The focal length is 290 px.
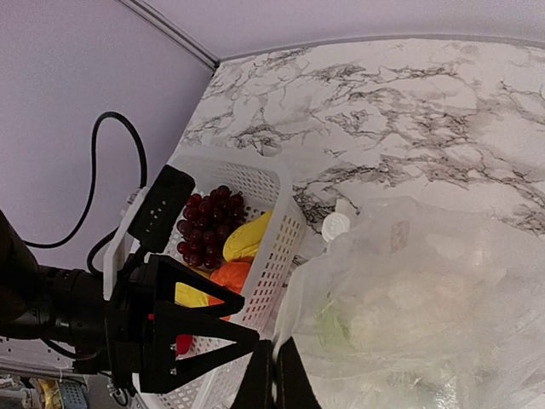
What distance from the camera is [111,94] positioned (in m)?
0.617

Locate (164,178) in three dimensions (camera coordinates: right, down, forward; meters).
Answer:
(-0.060, -0.014, 0.169)

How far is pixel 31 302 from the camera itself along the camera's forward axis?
14.5cm

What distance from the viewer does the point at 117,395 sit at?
525 millimetres

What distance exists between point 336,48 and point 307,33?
86 millimetres

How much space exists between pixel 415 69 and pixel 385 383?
395 millimetres

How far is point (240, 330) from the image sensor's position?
0.186m

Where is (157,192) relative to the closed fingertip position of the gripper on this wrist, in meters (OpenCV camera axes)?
(-0.066, -0.058, 0.075)

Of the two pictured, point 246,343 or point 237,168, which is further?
point 237,168

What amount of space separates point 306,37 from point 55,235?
2.365 feet

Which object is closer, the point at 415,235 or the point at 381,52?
the point at 415,235

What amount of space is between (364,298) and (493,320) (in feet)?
0.487

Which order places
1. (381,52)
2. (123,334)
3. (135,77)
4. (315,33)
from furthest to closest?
1. (135,77)
2. (315,33)
3. (381,52)
4. (123,334)

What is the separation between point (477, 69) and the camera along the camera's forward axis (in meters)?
0.282

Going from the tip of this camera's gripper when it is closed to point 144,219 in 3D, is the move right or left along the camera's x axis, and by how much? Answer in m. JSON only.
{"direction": "left", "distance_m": 0.075}

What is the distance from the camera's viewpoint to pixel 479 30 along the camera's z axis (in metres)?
0.288

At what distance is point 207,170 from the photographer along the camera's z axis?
1.485 feet

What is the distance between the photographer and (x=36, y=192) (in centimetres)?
53.8

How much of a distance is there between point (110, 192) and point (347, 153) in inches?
22.73

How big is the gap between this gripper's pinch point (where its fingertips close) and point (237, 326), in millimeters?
99

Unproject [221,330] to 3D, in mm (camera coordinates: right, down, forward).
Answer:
(-28, 83, 177)

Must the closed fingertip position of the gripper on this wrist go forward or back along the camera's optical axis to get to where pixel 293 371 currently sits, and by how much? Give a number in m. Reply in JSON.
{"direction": "back", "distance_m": 0.022}

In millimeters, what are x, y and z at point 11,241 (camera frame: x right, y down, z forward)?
(-135, 21, 115)

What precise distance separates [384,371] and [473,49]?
0.417 metres

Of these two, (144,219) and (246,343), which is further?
(246,343)

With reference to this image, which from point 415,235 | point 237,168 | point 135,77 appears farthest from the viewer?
point 135,77

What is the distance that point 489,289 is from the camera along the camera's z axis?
0.223m
